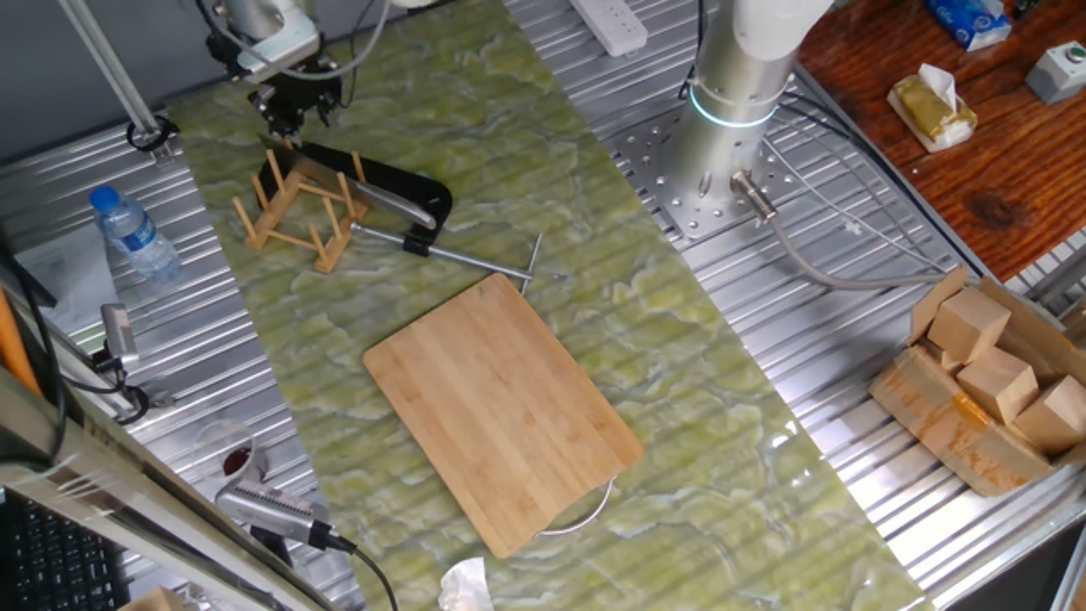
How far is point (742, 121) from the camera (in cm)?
107.3
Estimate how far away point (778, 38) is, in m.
0.941
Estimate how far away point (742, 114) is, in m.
1.061
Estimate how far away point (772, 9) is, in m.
0.898
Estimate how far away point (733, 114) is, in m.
1.063
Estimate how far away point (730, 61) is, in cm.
99.3
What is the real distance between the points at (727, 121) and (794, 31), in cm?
16.8
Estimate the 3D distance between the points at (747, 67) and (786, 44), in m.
0.054
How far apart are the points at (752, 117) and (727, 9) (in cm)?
17.1
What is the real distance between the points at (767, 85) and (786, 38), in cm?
8.4
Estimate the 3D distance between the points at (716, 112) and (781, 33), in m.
0.158
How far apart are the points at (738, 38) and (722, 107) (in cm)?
12.1
